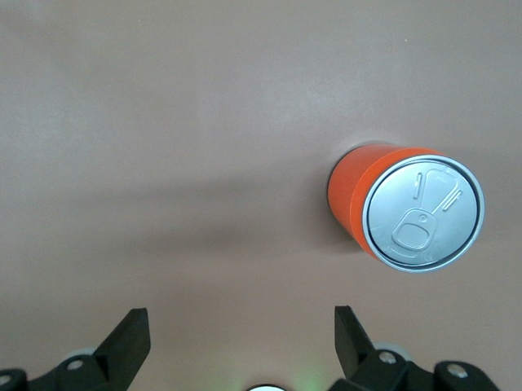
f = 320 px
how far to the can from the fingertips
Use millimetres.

336 mm

